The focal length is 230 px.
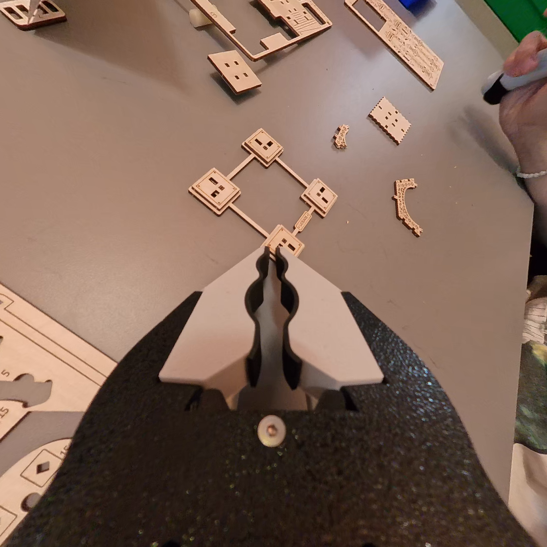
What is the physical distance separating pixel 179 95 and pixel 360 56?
24.4 centimetres

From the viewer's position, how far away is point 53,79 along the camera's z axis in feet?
0.45

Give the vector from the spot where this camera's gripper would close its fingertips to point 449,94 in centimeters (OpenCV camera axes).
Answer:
(26.3, -25.3, 19.0)

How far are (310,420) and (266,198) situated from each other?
0.15m

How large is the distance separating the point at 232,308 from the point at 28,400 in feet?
0.31

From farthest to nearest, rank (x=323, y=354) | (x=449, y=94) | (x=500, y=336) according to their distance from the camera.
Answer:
(x=449, y=94) → (x=500, y=336) → (x=323, y=354)

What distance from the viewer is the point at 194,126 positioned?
16.4cm

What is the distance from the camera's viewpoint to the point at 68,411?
3.88 inches

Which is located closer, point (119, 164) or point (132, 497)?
point (132, 497)

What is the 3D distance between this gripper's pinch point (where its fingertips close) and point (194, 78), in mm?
149

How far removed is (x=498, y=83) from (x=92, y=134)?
0.46 m

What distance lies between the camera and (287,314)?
0.496ft

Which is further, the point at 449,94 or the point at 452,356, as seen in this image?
the point at 449,94

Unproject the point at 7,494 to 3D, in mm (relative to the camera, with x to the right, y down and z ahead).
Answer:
(-100, 83, 86)

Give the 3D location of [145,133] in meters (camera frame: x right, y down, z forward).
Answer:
(-0.083, -0.090, 0.149)

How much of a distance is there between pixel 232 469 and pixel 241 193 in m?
0.15

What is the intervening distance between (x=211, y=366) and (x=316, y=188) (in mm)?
160

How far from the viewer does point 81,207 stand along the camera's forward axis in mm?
124

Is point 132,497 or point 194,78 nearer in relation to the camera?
point 132,497

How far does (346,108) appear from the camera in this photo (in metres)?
0.24

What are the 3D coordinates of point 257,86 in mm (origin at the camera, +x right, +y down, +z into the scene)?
(-13, -154, 189)

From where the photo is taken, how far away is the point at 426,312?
200mm

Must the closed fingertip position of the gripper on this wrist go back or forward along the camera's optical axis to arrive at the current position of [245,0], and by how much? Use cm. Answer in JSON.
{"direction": "forward", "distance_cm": 6.9}

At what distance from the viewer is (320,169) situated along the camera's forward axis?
19.9 centimetres

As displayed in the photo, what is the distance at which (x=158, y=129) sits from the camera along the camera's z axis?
6.02 inches

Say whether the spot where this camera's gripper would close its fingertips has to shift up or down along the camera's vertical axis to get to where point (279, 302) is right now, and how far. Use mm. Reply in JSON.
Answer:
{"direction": "down", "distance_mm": 33}

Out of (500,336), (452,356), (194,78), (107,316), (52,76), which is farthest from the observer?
(500,336)
